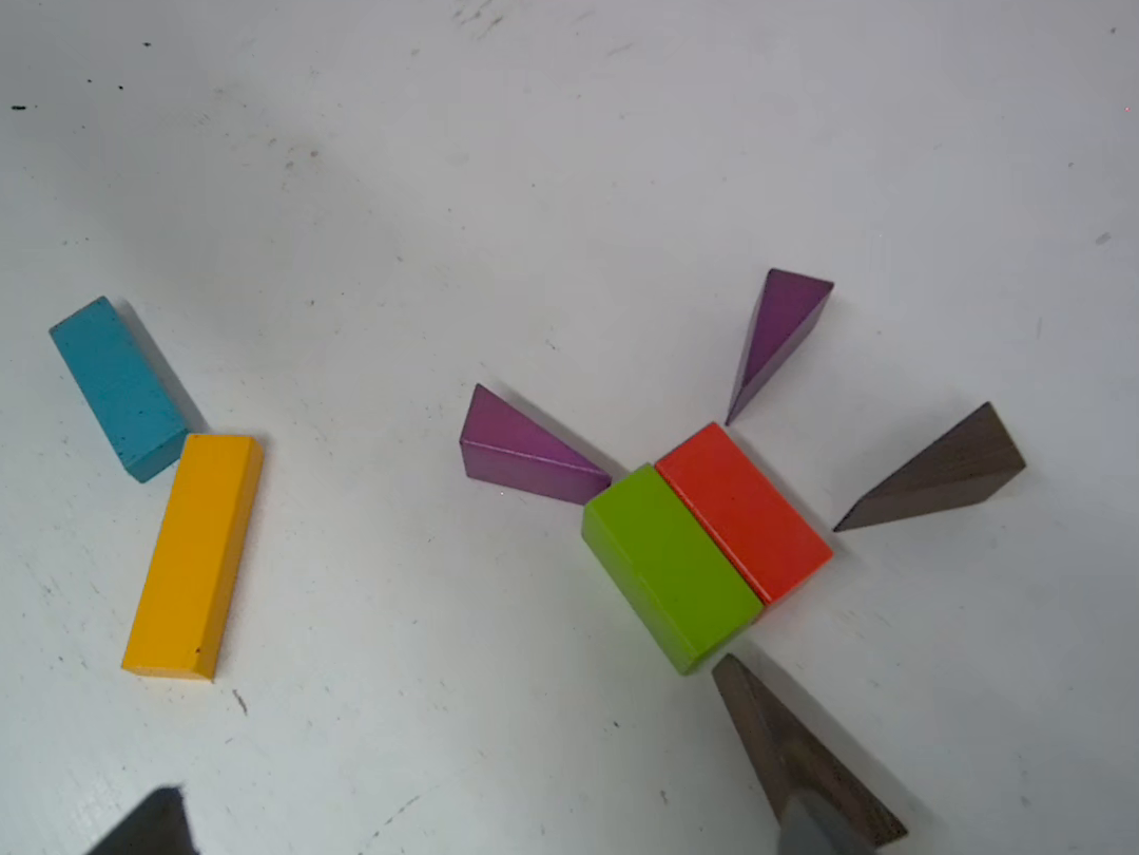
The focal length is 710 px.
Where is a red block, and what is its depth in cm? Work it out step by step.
Pixel: (759, 531)
Edges: (711, 536), (774, 485)
Apparent size = √((774 − 711)² + (536 − 485)²) = 81 px
Actual size ≈ 2.9 cm
Depth = focal length × actual size / apparent size = 710 × 2.9 / 81 = 25.4 cm
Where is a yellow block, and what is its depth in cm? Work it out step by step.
Pixel: (190, 584)
Edges: (155, 546), (237, 565)
Apparent size = √((237 − 155)² + (565 − 546)²) = 84 px
Actual size ≈ 3.3 cm
Depth = focal length × actual size / apparent size = 710 × 3.3 / 84 = 27.9 cm
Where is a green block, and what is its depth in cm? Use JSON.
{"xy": [661, 557], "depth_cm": 24.5}
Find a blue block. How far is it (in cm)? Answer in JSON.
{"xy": [140, 421], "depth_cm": 30.5}
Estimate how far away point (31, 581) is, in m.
0.29
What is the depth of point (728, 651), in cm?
25.7
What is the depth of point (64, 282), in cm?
36.3
